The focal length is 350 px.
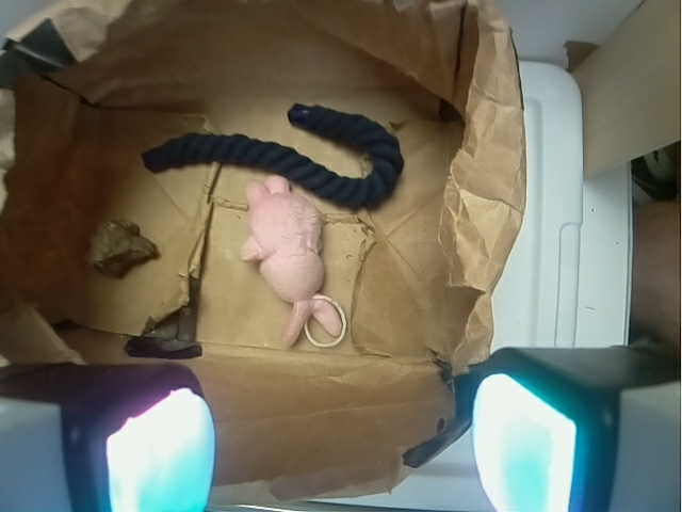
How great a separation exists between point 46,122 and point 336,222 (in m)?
0.186

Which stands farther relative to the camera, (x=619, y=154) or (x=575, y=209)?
(x=575, y=209)

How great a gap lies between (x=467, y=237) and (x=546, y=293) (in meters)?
0.133

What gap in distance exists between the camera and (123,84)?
8.76 inches

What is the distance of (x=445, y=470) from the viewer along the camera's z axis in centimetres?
21.7

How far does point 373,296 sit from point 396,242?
0.038 metres

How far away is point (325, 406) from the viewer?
6.76 inches

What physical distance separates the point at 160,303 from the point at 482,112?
0.699 ft

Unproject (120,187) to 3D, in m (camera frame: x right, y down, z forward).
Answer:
(-0.140, -0.051, 0.236)

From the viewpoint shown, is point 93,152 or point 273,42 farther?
point 93,152

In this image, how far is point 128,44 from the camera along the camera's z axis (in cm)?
18.5

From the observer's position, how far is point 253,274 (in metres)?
0.232

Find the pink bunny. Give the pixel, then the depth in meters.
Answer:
(286, 255), 0.201 meters

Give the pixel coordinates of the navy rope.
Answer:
(321, 176)

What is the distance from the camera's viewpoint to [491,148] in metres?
0.120

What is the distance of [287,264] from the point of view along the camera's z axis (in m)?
0.201

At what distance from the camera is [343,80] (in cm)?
22.5

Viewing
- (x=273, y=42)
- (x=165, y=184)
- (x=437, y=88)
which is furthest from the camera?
(x=165, y=184)

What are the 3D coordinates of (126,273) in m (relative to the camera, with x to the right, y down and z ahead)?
(-0.134, 0.008, 0.234)
